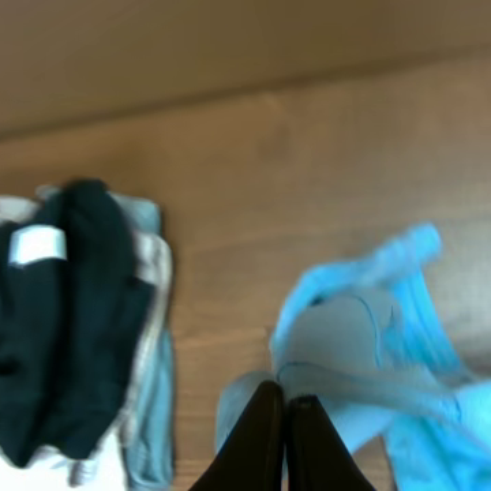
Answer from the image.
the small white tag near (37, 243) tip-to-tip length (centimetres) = 4.1
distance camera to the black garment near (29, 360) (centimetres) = 30.2
